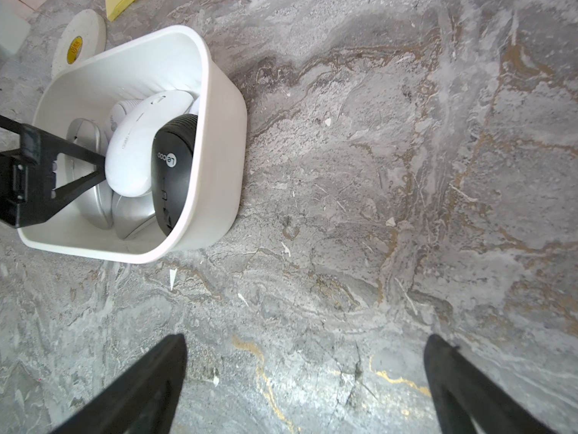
| TCP lateral offset to the white mouse at column 130, row 146 (meters) | left by 0.147 |
| Image-frame vertical shift to point the jaws at the white mouse at column 130, row 146 | up |
| the white mouse at column 130, row 146 along-axis offset from the gripper tips (meters) | 0.147 |
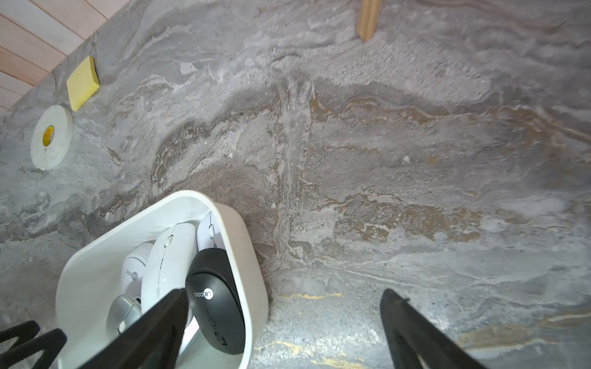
| TCP lateral offset to the white mouse at column 173, row 252 (meters) | left by 0.123 |
| the black mouse at column 210, row 286 along-axis offset from the gripper tips (meters) | 0.064 |
